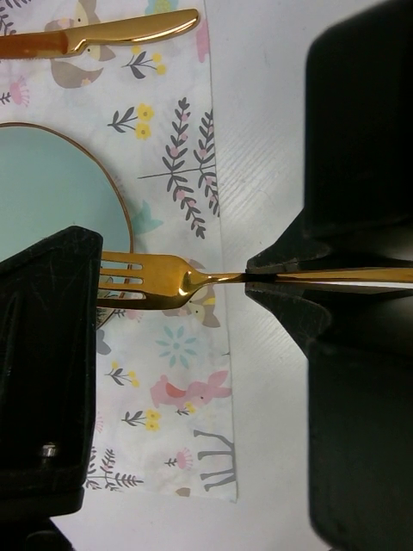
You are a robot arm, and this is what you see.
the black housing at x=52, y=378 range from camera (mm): 97
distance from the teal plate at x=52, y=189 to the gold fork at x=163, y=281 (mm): 215
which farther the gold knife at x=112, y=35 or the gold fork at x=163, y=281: gold knife
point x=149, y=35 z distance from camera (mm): 262
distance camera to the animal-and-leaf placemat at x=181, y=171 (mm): 282
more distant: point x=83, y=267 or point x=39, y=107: point x=39, y=107
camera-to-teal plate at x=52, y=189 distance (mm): 299
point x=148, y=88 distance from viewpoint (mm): 272
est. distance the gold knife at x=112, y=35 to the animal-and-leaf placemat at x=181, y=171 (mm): 118
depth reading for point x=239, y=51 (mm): 257
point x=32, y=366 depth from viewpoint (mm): 95
